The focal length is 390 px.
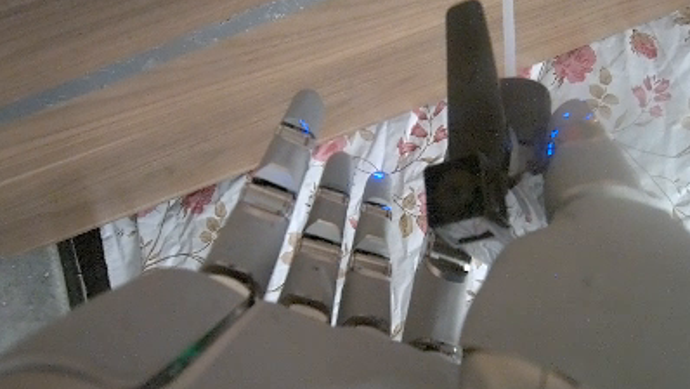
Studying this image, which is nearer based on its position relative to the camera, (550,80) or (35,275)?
(550,80)

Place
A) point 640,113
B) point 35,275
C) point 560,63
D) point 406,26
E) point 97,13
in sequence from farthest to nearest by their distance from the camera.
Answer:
point 35,275 > point 560,63 > point 640,113 > point 406,26 > point 97,13

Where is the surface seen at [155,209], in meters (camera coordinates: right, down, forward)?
(-0.269, 0.025, 0.631)

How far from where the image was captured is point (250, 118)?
0.461 meters

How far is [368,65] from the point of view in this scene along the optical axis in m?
0.427

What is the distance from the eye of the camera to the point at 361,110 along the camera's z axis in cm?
51.2

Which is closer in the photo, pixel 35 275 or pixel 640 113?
pixel 640 113

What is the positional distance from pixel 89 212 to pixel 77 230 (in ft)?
0.184

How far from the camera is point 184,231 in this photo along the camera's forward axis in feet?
2.019

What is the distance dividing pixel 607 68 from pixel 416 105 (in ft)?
0.898

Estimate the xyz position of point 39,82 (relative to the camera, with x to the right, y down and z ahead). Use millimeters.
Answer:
(-216, -72, 339)

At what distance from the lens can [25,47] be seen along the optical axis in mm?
307

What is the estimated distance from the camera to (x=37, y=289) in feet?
2.120

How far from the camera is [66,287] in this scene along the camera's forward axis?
2.192ft

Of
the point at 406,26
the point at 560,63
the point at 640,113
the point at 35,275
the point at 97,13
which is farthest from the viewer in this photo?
the point at 35,275

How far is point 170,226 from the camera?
2.044 ft

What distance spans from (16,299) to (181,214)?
234 mm

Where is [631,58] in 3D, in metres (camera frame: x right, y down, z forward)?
(0.403, -0.178, 0.501)

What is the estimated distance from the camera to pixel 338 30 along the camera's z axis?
367 millimetres

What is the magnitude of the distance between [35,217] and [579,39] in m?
0.715

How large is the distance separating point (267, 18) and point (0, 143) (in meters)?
0.250

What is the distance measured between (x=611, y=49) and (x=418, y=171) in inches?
12.50
